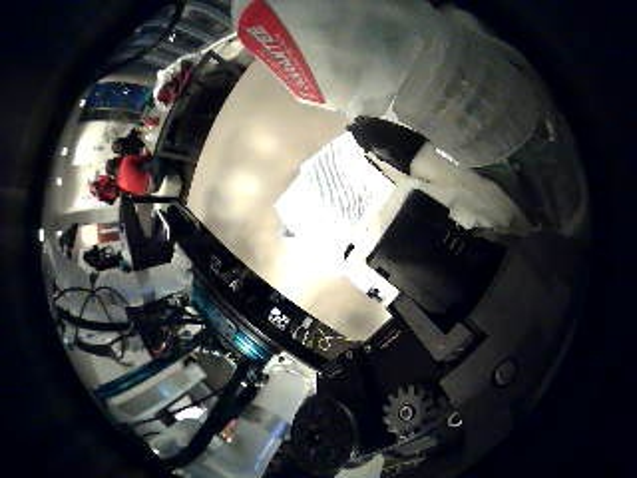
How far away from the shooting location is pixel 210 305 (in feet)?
1.168

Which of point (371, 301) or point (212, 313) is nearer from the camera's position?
point (371, 301)

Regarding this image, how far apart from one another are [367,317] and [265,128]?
0.476 metres

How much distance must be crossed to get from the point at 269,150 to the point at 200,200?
0.293m

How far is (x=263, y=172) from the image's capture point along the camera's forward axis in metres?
0.311

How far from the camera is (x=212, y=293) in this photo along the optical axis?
1.141 feet

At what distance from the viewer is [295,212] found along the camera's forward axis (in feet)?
0.698

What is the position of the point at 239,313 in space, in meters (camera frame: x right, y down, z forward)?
(-0.189, 0.190, 0.318)

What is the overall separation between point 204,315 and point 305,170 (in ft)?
1.732

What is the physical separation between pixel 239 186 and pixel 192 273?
0.300 metres

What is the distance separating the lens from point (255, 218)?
0.329 metres

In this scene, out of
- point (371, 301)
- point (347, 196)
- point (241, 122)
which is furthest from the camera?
point (241, 122)

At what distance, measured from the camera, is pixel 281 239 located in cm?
31.4

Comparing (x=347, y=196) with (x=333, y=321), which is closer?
(x=347, y=196)

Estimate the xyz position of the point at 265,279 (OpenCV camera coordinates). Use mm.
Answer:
(-122, 105, 340)

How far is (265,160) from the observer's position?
12.08 inches

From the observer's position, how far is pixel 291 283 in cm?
31.7

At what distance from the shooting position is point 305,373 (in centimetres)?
26.9

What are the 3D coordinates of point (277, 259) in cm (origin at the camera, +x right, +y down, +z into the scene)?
(-8.6, 5.3, 32.1)

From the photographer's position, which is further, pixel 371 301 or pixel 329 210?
pixel 371 301

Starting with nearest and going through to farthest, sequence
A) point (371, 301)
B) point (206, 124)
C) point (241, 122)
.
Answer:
point (371, 301) < point (241, 122) < point (206, 124)

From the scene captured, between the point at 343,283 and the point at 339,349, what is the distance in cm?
119.8

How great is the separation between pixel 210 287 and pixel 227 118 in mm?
499
